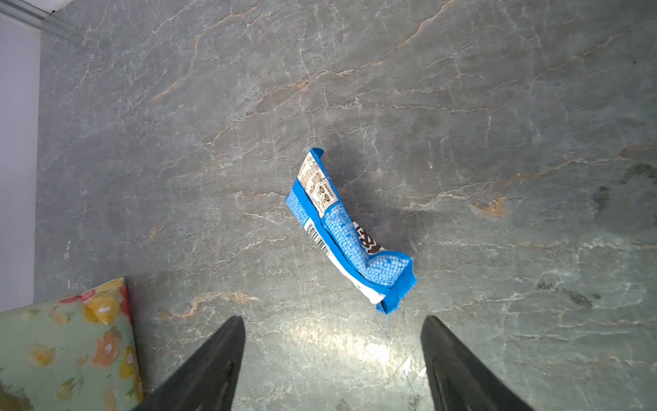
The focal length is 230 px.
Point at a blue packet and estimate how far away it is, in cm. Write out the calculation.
Pixel: (377, 269)
Endpoints: (299, 172), (402, 298)
Apparent span = √((402 - 299)² + (298 - 172)²) = 163 px
Physical span ≈ 11.1 cm
Distance = focal length × physical span / apparent span = 230 × 11.1 / 163 = 15.7 cm
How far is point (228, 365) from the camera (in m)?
0.09
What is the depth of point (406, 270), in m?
0.15
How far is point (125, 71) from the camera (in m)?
0.34
